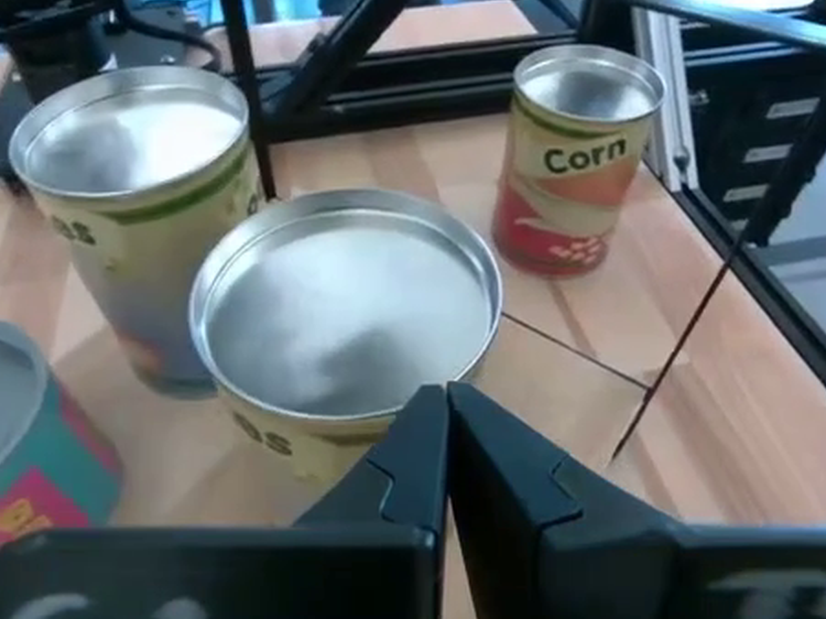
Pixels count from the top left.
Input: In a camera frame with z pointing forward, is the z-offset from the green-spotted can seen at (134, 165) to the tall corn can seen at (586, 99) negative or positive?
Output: positive
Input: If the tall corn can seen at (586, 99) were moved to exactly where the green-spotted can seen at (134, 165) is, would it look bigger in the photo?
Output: yes
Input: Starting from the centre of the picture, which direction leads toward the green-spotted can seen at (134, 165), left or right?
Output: left
